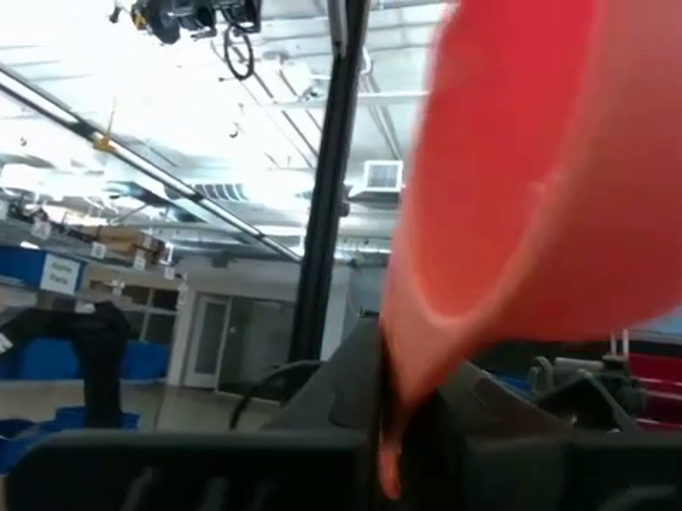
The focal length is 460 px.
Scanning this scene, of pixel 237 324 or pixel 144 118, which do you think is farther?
pixel 237 324

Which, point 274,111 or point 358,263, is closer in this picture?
point 274,111

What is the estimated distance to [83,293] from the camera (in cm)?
310.5

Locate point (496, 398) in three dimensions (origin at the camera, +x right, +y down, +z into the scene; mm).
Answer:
(23, 21, 67)

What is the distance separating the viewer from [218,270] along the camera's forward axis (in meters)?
4.50

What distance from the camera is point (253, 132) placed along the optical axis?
134.78 inches

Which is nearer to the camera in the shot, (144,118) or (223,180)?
(144,118)

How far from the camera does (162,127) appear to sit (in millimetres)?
3354

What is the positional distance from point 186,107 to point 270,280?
1.90 m

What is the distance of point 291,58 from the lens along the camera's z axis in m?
2.82

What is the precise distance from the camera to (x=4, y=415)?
9.337 ft

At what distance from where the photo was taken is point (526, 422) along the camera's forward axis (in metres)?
0.06

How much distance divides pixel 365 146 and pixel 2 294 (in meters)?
2.67

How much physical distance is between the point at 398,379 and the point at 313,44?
2.94 m

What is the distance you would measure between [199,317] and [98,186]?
1.47 metres

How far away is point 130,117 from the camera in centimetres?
322.6

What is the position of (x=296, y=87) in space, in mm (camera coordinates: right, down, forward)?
(-295, -1106, 3023)

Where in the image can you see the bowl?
(576, 171)
